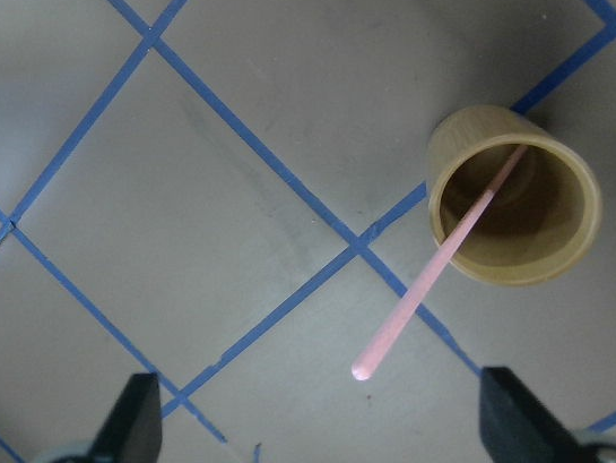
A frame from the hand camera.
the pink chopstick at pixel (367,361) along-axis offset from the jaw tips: 58 mm.
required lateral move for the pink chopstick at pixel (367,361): Right.
